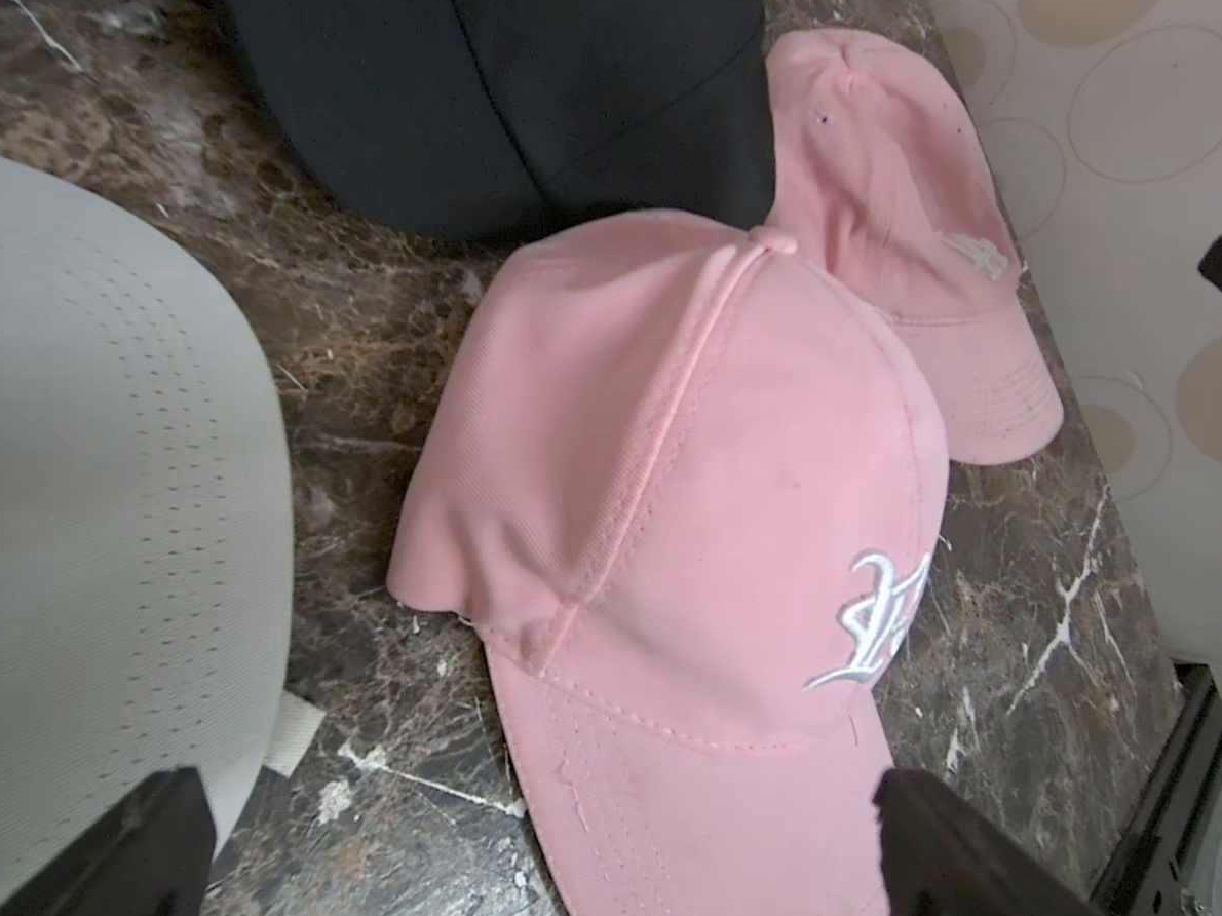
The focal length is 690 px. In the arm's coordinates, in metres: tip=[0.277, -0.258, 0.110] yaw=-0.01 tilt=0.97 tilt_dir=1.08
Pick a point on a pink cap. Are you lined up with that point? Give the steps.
Pink cap: at (673, 512)
Spot straight below the gripper: (313, 747)
Gap right in the image ≈ 0.059 m
Gap up in the image ≈ 0.051 m
Image right, in the arm's axes = (cos(yaw), sin(yaw)) = (cos(-0.01), sin(-0.01)) = (1.000, -0.010)
Image up, in the arm's axes = (-sin(yaw), cos(yaw)) = (0.010, 1.000)
Move = gap right · image right + gap up · image up = 0.059 · (1.000, -0.010) + 0.051 · (0.010, 1.000) = (0.060, 0.050) m
Target = tip + move = (0.277, -0.258) + (0.060, 0.050) = (0.337, -0.208) m
Distance to move = √(0.060² + 0.050²) = 0.078 m
Lined up (within 0.02 m)? 0.078 ≥ 0.02, so no
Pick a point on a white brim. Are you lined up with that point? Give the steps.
White brim: at (70, 654)
Spot straight below the gripper: (313, 747)
Gap right in the image ≈ -0.056 m
Gap up in the image ≈ 0.019 m
Image right, in the arm's axes = (cos(yaw), sin(yaw)) = (cos(-0.01), sin(-0.01)) = (1.000, -0.010)
Image up, in the arm's axes = (-sin(yaw), cos(yaw)) = (0.010, 1.000)
Move = gap right · image right + gap up · image up = -0.056 · (1.000, -0.010) + 0.019 · (0.010, 1.000) = (-0.056, 0.020) m
Target = tip + move = (0.277, -0.258) + (-0.056, 0.020) = (0.221, -0.238) m
Distance to move = √((-0.056)² + 0.020²) = 0.059 m
Lined up (within 0.02 m)? 0.059 ≥ 0.02, so no
